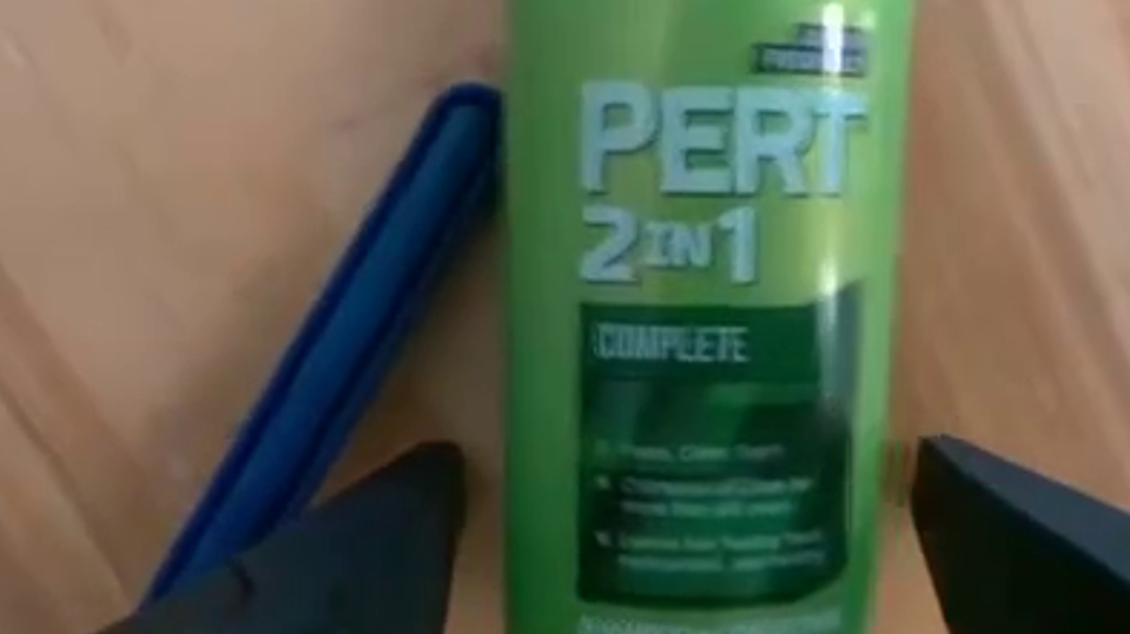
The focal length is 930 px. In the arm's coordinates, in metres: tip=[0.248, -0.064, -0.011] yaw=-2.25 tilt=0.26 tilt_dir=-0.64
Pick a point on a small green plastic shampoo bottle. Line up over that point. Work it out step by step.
Small green plastic shampoo bottle: pixel (704, 259)
Spot straight below the gripper: (704, 469)
Error right in the image ≈ -0.003 m
Error up in the image ≈ 0.026 m
Image right, in the arm's axes = (cos(yaw), sin(yaw)) = (cos(-2.25), sin(-2.25)) = (-0.628, -0.778)
Image up, in the arm's axes = (-sin(yaw), cos(yaw)) = (0.778, -0.628)
Move = error right × image right + error up × image up = -0.003 × (-0.628, -0.778) + 0.026 × (0.778, -0.628) = (0.022, -0.014) m
New position = tip + move = (0.248, -0.064) + (0.022, -0.014) = (0.270, -0.078) m
Length of the move = √(0.022² + (-0.014)²) = 0.026 m
Lined up to begin with (within 0.02 m)? 0.026 ≥ 0.02, so no
